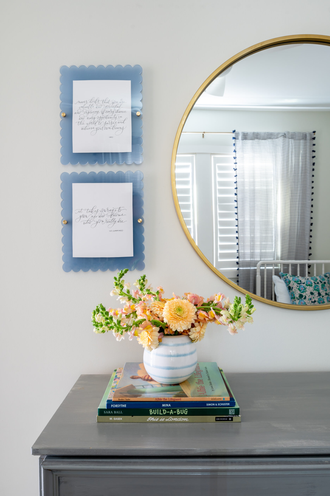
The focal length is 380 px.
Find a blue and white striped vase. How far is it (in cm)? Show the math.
Pixel: (171, 359)
Edges: (148, 373), (195, 346)
Apparent span = √((195 − 148)² + (373 − 346)²) = 54 px
Actual span ≈ 12.7 cm
Depth = focal length × actual span ÷ apparent span = 380 × 12.7 ÷ 54 = 89.4 cm
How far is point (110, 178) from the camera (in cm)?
109.3
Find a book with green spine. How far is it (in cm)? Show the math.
Pixel: (159, 410)
Edges: (100, 403), (239, 413)
Apparent span = √((239 − 100)² + (413 − 403)²) = 139 px
Actual span ≈ 30.4 cm
Depth = focal length × actual span ÷ apparent span = 380 × 30.4 ÷ 139 = 83.1 cm
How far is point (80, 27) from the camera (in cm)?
109.2
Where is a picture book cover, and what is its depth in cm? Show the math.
Pixel: (182, 391)
Edges: (116, 385), (227, 385)
Apparent span = 227 − 116 = 111 px
Actual span ≈ 25.8 cm
Depth = focal length × actual span ÷ apparent span = 380 × 25.8 ÷ 111 = 88.3 cm
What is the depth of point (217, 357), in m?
1.116
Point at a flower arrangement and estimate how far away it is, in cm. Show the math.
Pixel: (166, 313)
Edges: (92, 313), (251, 313)
Apparent span = 251 − 92 = 159 px
Actual span ≈ 37.2 cm
Depth = focal length × actual span ÷ apparent span = 380 × 37.2 ÷ 159 = 88.9 cm
